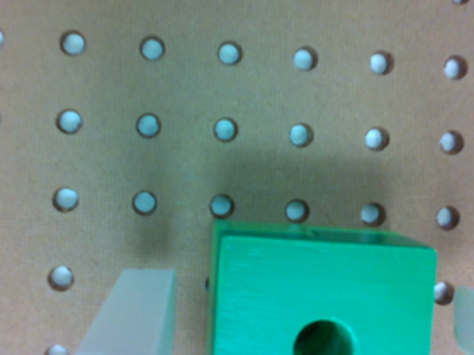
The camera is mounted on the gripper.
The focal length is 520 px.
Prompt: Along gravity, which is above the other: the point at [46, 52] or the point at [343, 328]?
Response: point at [343, 328]

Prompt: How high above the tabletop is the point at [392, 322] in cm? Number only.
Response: 3.2

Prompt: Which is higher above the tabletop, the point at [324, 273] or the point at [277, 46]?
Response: point at [324, 273]

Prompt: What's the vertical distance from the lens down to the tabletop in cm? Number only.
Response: 17.0

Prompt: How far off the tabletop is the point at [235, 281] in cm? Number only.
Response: 3.1

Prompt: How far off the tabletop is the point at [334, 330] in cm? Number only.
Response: 2.2

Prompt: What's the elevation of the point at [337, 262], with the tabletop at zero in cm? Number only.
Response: 3.2

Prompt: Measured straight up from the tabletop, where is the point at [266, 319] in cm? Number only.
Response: 3.2

